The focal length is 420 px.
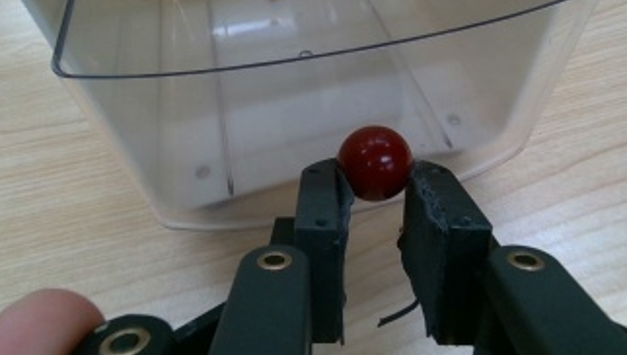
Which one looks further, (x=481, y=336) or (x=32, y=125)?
(x=32, y=125)

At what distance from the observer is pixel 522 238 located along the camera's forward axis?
148 millimetres

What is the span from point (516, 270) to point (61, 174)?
180mm

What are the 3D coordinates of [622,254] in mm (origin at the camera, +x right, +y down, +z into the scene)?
(108, 27, 142)

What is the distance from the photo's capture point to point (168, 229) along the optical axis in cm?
16.1

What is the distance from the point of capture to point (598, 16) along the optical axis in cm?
22.3

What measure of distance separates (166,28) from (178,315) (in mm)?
164

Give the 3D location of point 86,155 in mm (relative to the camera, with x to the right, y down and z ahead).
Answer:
(-98, -10, 187)

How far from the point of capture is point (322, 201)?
0.290 feet

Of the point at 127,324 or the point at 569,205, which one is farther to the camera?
the point at 569,205

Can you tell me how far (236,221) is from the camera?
0.158 metres

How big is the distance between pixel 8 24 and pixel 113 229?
0.173 metres

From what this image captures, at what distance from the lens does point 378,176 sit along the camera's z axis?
0.105 m

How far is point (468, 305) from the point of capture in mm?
78

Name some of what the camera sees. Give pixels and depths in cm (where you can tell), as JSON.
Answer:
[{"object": "clear drawer", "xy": [328, 73]}, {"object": "red knob", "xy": [376, 160], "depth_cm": 10.4}]

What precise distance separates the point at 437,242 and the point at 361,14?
0.189m

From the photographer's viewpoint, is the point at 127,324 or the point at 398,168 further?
the point at 398,168

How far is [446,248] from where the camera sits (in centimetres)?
7.6
